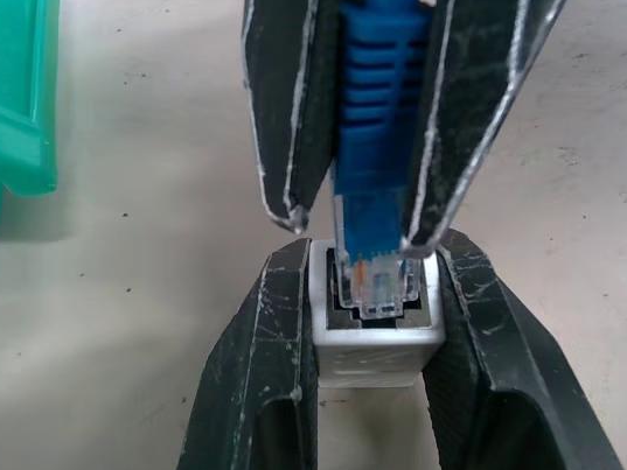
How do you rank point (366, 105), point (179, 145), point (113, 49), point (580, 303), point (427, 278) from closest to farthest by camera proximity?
point (366, 105)
point (427, 278)
point (580, 303)
point (179, 145)
point (113, 49)

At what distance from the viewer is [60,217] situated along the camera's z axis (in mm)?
115

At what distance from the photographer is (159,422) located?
8.8cm

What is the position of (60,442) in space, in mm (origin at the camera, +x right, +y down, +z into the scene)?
(-47, 39, 87)

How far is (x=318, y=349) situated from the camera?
0.073m

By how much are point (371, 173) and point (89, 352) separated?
0.237 ft

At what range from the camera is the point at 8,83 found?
9.6 cm

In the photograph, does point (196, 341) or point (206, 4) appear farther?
point (206, 4)

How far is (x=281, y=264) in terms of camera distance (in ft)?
0.266

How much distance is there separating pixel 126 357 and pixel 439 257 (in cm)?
6.6

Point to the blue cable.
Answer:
[381, 116]

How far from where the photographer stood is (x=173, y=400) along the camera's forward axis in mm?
91

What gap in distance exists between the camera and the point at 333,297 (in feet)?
0.251

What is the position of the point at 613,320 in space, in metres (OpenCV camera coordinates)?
(0.063, 0.018, 0.096)

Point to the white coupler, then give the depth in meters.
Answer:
(374,345), 0.073 meters

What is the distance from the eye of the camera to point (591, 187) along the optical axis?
0.381 feet

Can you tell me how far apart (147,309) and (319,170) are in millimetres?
60

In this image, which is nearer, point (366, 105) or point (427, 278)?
point (366, 105)
